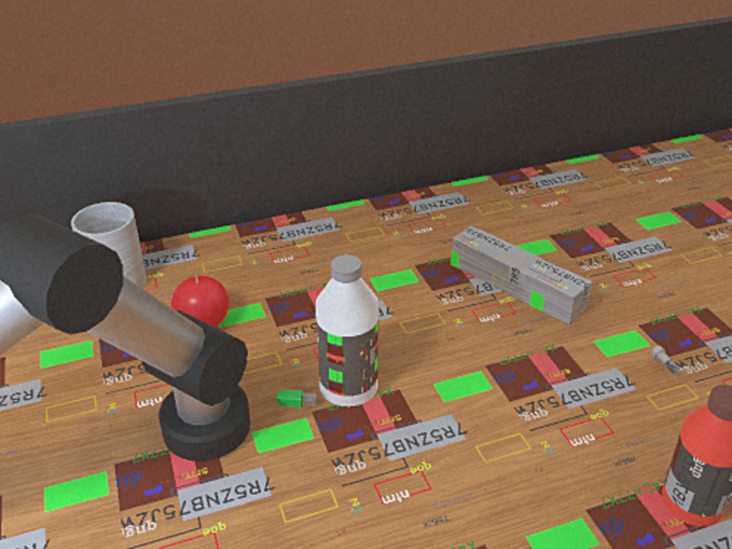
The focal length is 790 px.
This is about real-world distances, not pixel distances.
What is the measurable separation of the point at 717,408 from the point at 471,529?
241 millimetres

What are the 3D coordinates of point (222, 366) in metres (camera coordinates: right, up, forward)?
(-0.136, -0.087, 0.748)

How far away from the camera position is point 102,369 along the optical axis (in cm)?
90.2

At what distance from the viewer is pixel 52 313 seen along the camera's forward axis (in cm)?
54.8

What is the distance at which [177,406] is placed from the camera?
2.586 feet

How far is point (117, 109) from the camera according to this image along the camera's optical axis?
101.0 cm

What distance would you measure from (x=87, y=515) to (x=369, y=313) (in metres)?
0.326

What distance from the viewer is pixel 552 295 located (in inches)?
37.73

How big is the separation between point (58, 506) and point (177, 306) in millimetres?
256

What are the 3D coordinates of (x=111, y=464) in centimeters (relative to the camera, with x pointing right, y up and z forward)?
(-25.4, -18.9, 79.5)

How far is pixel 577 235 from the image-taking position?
1.116m

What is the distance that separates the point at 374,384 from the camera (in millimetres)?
859

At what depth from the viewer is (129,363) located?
0.910 metres

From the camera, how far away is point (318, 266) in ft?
3.475

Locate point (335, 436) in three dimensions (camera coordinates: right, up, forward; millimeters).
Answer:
(-32, -166, 824)
